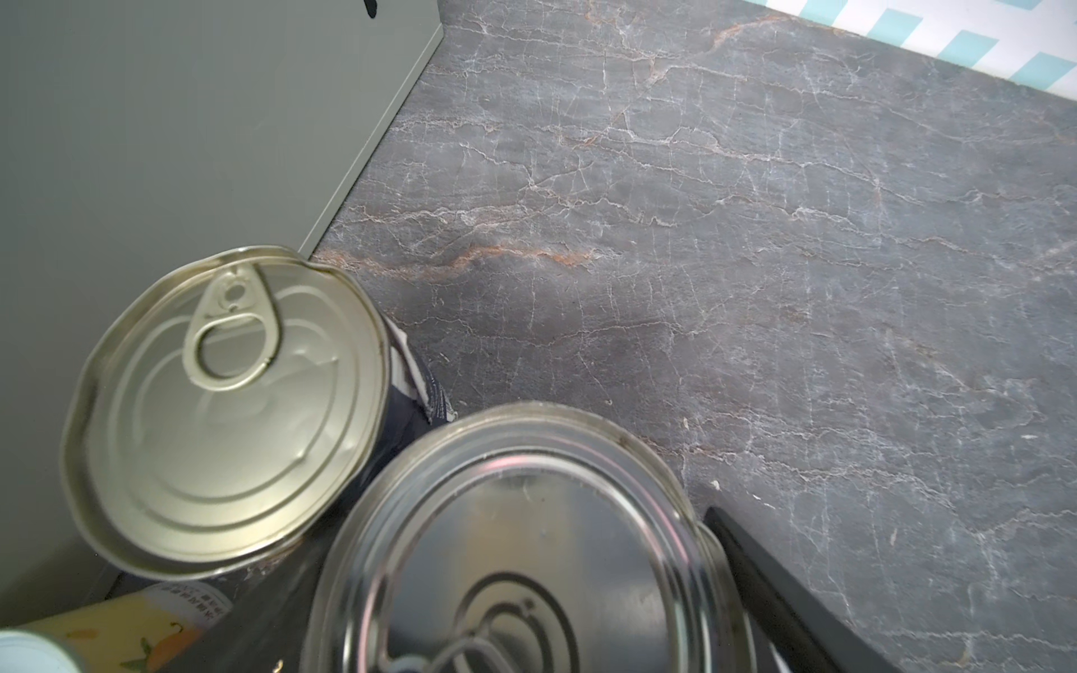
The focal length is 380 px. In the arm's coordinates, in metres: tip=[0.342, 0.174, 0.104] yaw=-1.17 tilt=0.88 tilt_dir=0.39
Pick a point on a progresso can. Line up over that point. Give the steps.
Progresso can: pixel (256, 388)
Where the gripper would land: (524, 536)
Gap right in the picture ≈ -0.066 m
Gap up in the picture ≈ 0.031 m
Picture right, in the arm's axes = (cos(yaw), sin(yaw)) = (cos(-1.17), sin(-1.17)) = (0.390, -0.921)
Picture up, in the arm's axes = (-sin(yaw), cos(yaw)) = (0.921, 0.390)
Move = gap right × picture right + gap up × picture up = -0.066 × (0.390, -0.921) + 0.031 × (0.921, 0.390) = (0.003, 0.073) m
New position = tip + move = (0.342, 0.174) + (0.003, 0.073) = (0.345, 0.247) m
Distance to move = √(0.003² + 0.073²) = 0.073 m
Lined up before the move (within 0.02 m)? 0.073 ≥ 0.02, so no
